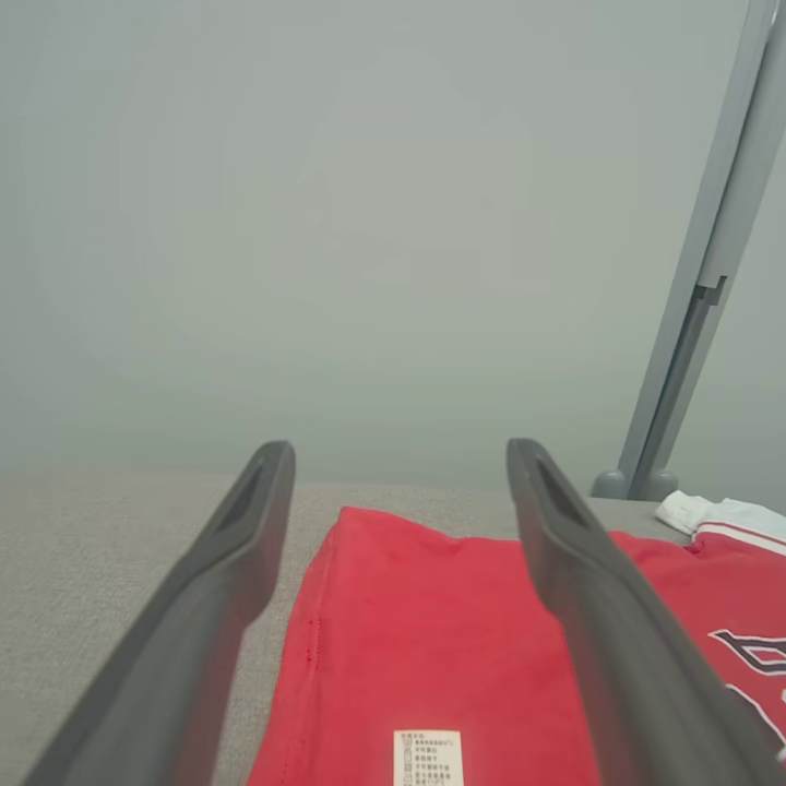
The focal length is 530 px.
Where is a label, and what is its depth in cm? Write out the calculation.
Pixel: (427, 749)
Endpoints: (394, 758), (461, 758)
Size in the image = 461 - 394 = 67 px
True size: about 2.6 cm
Distance from the camera = focal length * true size / size in the image = 530 * 2.6 / 67 = 20.6 cm
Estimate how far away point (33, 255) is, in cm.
56.1
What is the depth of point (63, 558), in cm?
30.1
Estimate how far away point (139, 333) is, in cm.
60.4
